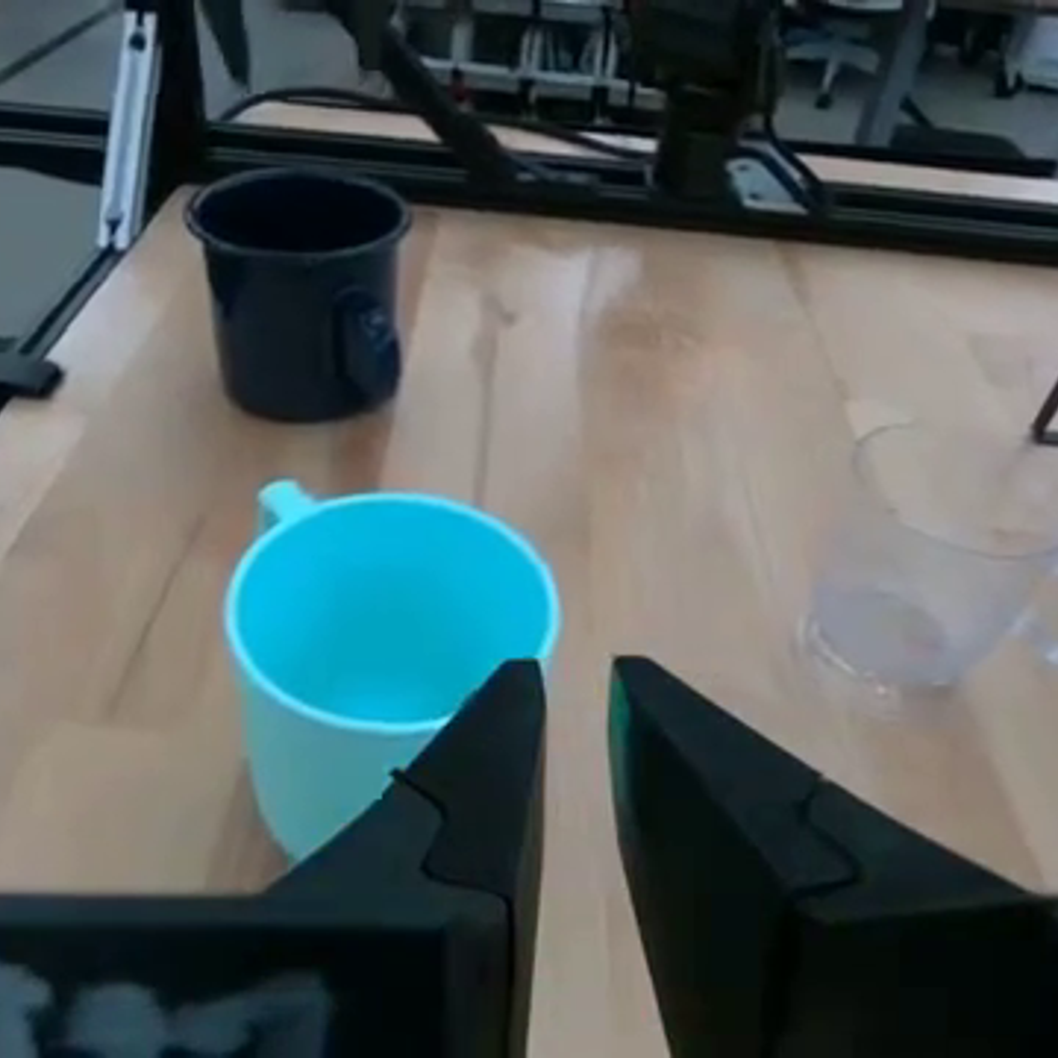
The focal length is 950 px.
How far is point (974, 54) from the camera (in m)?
3.676
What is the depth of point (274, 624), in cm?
26.5
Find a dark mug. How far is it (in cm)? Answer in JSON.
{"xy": [304, 230], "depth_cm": 46.9}
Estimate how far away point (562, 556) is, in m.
0.398
